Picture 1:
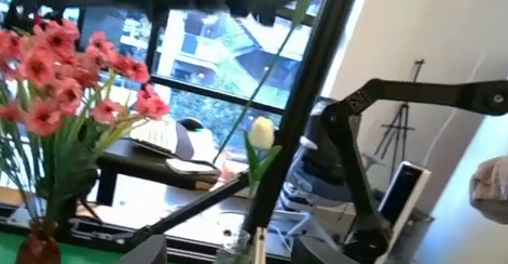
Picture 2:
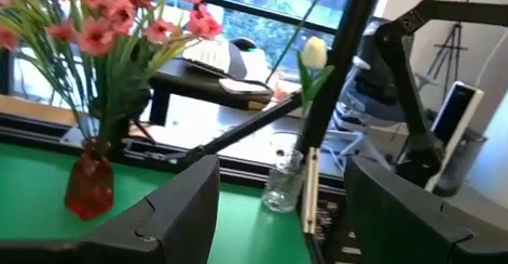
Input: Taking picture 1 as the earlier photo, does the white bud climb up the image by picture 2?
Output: yes
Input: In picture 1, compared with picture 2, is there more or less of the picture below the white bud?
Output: less
